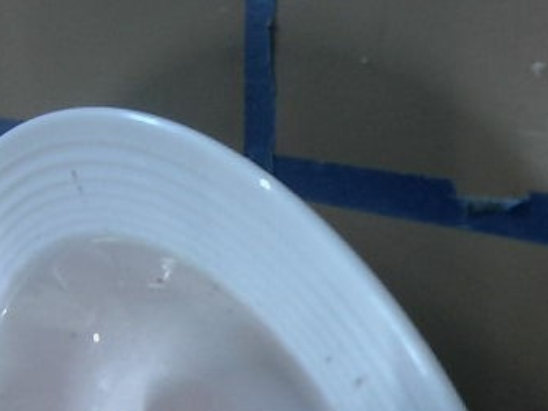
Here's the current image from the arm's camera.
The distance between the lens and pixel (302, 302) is 13.9 cm.
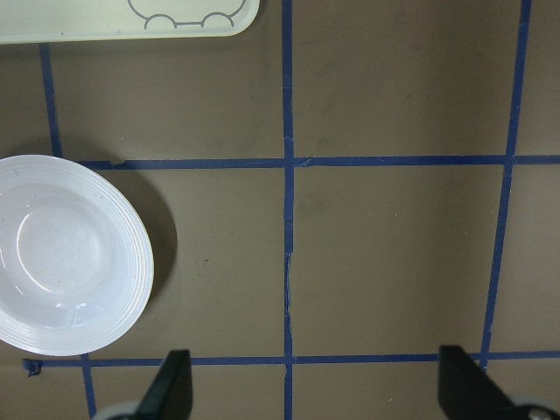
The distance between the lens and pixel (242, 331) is 48.2 cm.
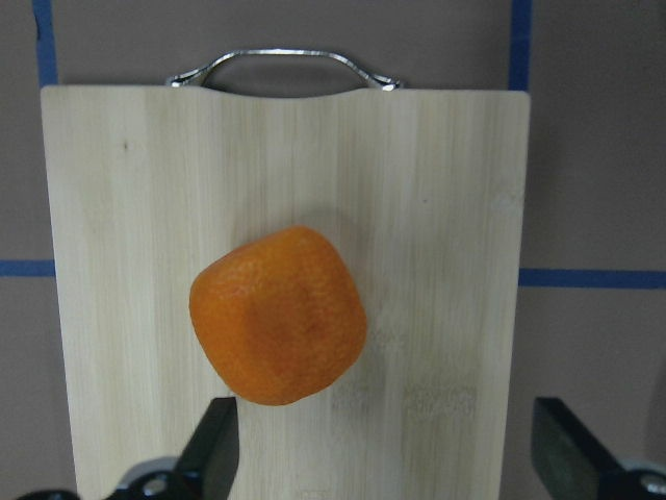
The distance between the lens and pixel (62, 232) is 25.3 cm.
